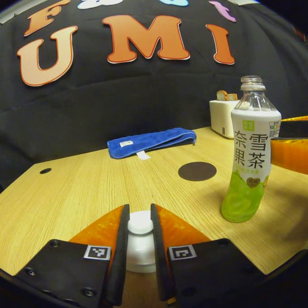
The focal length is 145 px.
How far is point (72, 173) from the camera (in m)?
0.479
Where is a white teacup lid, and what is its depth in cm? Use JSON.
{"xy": [140, 248], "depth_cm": 8.2}
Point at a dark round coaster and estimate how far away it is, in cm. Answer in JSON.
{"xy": [197, 171], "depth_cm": 34.2}
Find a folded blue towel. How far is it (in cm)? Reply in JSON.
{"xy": [150, 141], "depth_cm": 59.0}
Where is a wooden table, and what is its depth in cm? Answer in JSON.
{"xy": [74, 194], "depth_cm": 33.2}
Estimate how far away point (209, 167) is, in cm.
34.3
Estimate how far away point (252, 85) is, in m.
0.104
